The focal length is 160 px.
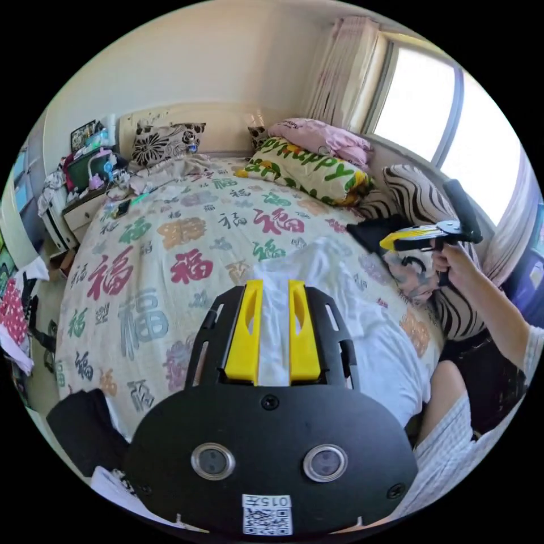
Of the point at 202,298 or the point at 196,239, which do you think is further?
the point at 196,239

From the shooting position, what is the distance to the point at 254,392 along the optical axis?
0.049 meters

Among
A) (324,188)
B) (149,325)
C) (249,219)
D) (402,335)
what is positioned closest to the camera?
(149,325)

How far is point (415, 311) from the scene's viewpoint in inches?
23.50

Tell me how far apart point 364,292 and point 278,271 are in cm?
35.5

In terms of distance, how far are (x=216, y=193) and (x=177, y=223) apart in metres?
0.371

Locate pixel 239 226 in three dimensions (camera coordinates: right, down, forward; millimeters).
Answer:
(-166, -236, 697)

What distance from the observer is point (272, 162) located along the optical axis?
117.6cm

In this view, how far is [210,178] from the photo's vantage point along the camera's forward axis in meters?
1.038

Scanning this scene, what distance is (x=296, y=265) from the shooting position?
588mm

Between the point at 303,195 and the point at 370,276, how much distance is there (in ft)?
2.591

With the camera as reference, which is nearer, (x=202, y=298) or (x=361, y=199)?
(x=202, y=298)

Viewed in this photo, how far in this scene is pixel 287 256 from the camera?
0.613 meters

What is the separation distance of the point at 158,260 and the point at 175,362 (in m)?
0.367

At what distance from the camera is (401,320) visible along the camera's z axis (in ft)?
1.757

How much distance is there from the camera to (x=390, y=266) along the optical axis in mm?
715

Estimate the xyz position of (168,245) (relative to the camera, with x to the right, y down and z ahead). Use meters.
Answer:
(-0.436, -0.133, 0.553)

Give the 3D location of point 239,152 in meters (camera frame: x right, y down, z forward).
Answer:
(-0.459, -1.561, 1.597)

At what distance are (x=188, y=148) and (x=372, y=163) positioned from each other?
5.860 feet

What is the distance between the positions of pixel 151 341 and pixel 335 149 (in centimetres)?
159.8

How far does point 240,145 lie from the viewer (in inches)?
60.56

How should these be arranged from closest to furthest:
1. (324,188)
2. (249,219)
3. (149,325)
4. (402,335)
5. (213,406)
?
(213,406), (149,325), (402,335), (249,219), (324,188)

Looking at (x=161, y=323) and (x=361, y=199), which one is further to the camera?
(x=361, y=199)
